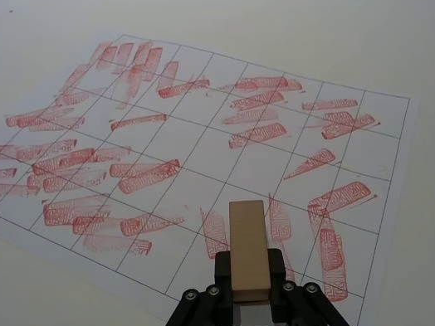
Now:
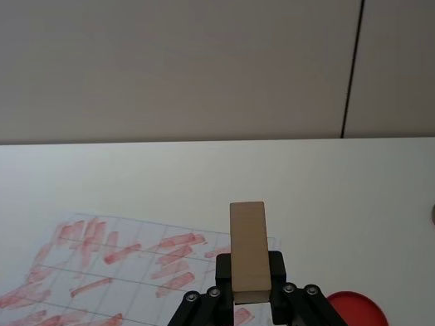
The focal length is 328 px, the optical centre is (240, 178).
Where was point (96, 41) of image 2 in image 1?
out of view
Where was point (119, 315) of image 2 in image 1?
[176, 162]
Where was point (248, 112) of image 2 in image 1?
out of view
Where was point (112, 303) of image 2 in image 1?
[166, 145]
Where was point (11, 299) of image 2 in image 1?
[33, 119]
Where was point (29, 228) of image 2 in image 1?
[62, 43]
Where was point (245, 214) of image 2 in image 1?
moved
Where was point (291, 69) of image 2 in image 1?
out of view
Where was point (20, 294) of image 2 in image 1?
[45, 116]
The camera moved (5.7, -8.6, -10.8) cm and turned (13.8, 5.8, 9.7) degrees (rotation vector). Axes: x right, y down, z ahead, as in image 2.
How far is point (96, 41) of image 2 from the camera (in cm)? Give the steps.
In image 1: out of view, so can't triangulate
Depth ≈ 42.8 cm
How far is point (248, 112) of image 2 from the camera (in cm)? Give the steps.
In image 1: out of view, so can't triangulate
Depth ≈ 48.6 cm
